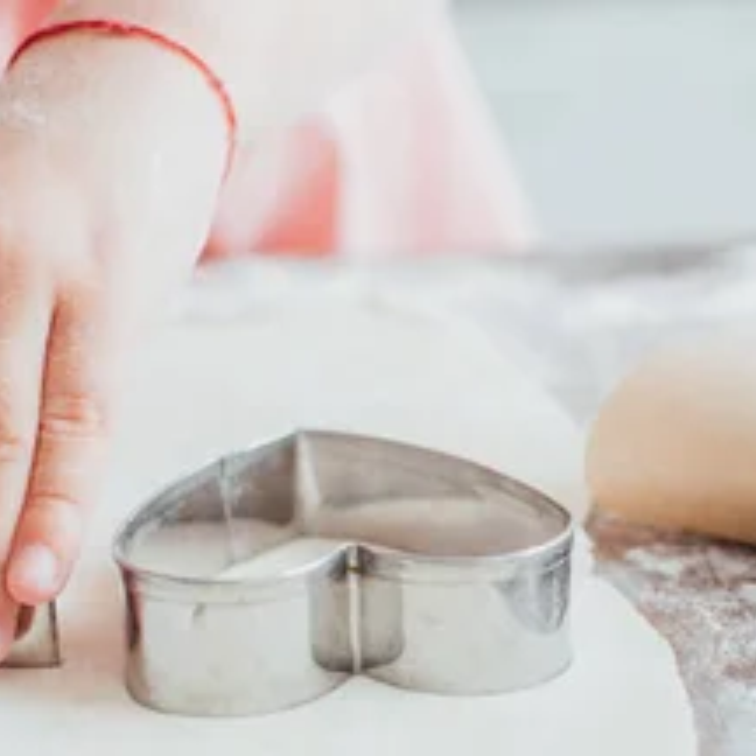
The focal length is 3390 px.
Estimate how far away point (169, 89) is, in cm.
58.7
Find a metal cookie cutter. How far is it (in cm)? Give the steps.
Pixel: (341, 579)
Edge pixels: (124, 589), (568, 565)
Span in the image = √((568 - 124)² + (589 - 565)²) = 445 px
True span ≈ 7.1 cm
Distance from the camera = focal length · true span / span in the image = 3390 · 7.1 / 445 = 54.1 cm
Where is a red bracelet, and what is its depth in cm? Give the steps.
Pixel: (159, 40)
Edge pixels: (36, 29), (239, 120)
Span in the image = √((239 - 36)² + (120 - 29)²) = 222 px
True span ≈ 4.0 cm
Distance from the camera = focal length · true span / span in the image = 3390 · 4.0 / 222 = 61.1 cm
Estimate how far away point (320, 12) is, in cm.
66.4
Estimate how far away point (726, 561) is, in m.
0.597
